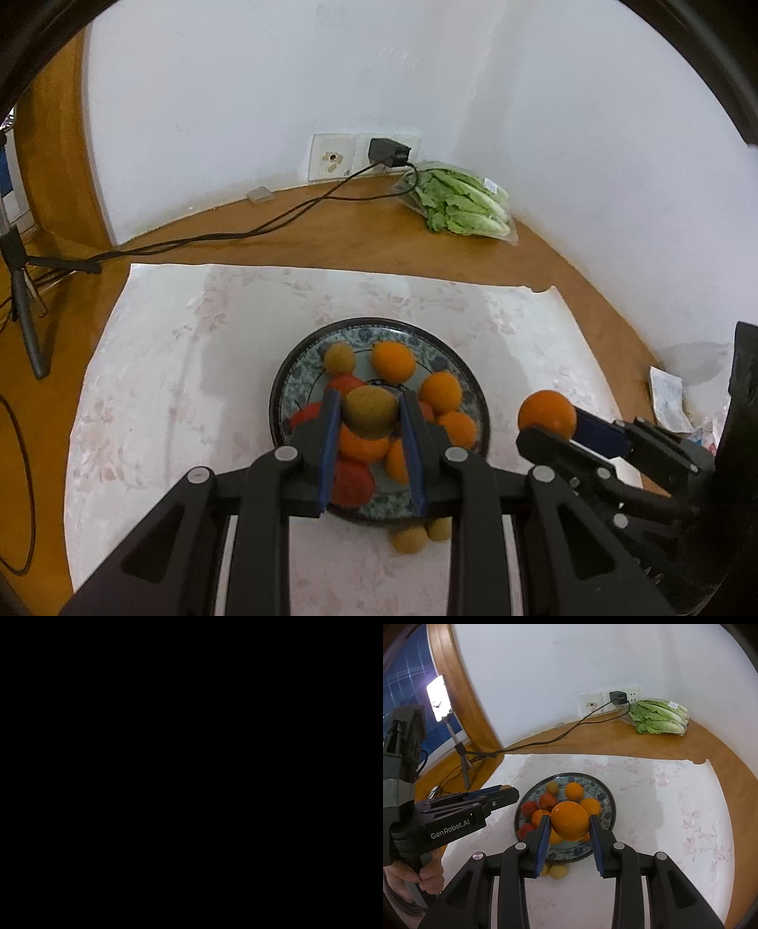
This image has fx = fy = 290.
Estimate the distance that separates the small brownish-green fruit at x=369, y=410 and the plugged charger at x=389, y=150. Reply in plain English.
Estimated: 46.7 centimetres.
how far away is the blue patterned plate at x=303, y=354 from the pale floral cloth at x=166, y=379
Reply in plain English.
About 12.1 centimetres apart.
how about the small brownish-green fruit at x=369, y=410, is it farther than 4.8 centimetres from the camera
Yes
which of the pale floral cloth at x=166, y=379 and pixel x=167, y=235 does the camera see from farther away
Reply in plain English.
That would be pixel x=167, y=235.
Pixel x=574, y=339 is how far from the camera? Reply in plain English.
The depth is 33.9 centimetres.
